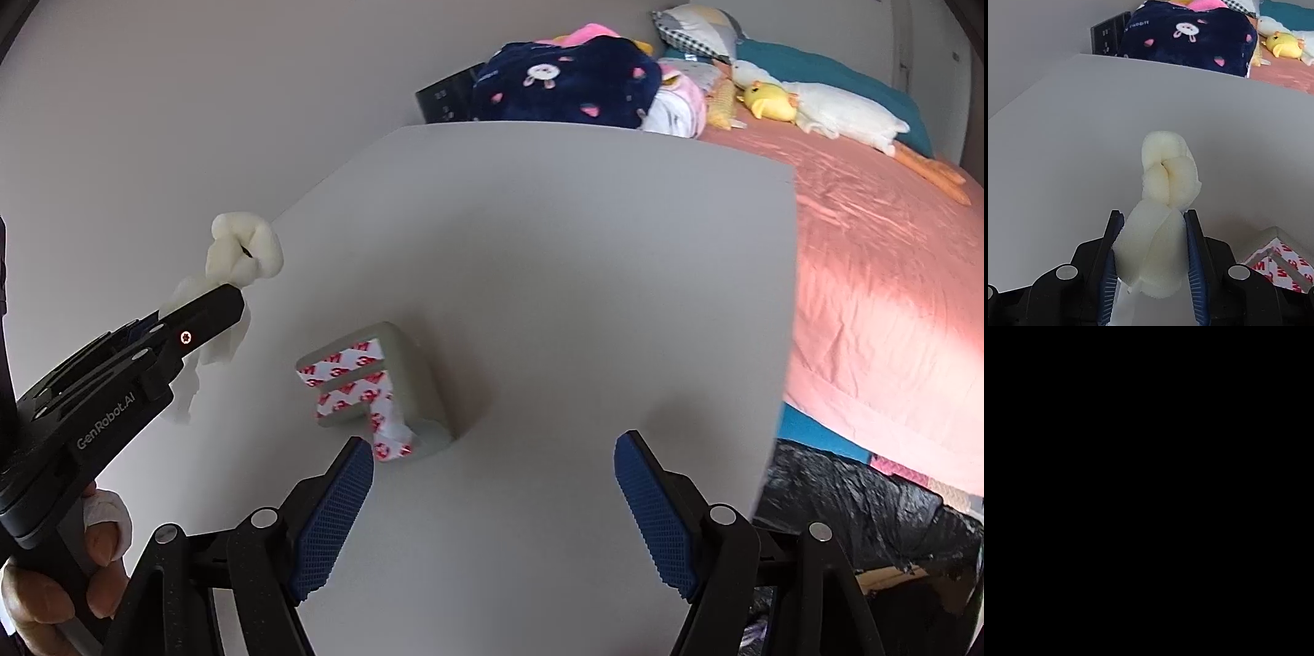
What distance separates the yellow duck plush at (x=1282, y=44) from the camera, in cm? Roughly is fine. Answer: 122
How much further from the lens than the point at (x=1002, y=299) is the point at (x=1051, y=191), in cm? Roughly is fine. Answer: 16
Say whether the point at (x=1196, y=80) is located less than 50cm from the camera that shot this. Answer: Yes
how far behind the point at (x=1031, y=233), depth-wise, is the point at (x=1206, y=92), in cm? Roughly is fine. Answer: 16
